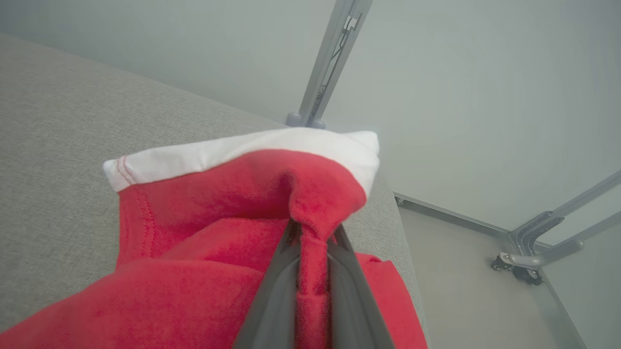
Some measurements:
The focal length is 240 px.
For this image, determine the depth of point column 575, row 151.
It's roughly 23.4 inches from the lens.

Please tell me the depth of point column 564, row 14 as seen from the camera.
It's about 16.6 inches away.

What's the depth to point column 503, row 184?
27.7 inches or so.

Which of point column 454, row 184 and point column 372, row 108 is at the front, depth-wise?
I'd say point column 372, row 108.

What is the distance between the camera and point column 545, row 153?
About 24.2 inches.

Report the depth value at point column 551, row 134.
Its depth is about 22.7 inches.

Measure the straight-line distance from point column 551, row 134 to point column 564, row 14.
Somewhere around 11.0 inches.

